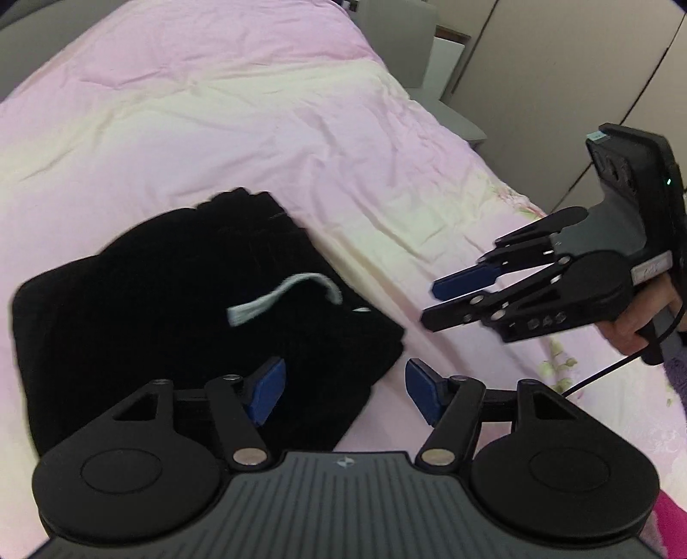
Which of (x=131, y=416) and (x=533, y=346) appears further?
(x=533, y=346)

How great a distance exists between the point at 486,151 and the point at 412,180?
4.212 ft

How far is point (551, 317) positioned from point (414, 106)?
610mm

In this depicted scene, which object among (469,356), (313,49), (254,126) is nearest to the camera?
(469,356)

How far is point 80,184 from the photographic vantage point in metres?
0.288

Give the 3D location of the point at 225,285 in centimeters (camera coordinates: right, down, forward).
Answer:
(-9.0, 0.0, 24.3)

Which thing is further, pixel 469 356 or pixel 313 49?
pixel 313 49

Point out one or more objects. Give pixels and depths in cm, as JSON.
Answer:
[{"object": "white drawstring", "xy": [259, 306], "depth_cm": 24.0}, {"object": "grey chair", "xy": [399, 43], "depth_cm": 94.8}]

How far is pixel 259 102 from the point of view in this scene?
46.1cm

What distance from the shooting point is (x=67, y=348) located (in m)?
0.182

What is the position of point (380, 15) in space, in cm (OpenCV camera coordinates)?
(14.1, -94.4, 82.2)

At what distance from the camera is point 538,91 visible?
3.382ft

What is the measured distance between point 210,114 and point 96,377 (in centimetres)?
40.5

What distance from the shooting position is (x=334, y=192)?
0.371 meters

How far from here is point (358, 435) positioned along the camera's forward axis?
22.9 centimetres

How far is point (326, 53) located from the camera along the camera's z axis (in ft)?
2.109

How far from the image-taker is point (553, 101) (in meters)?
0.997

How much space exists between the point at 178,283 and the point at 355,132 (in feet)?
1.184
